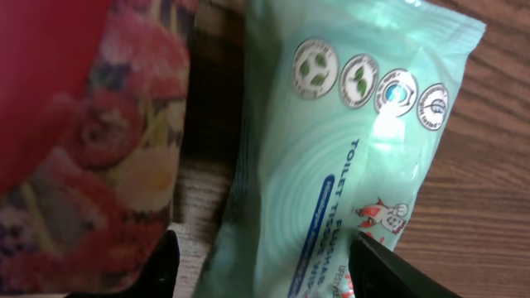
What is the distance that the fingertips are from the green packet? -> About 6.7 centimetres.
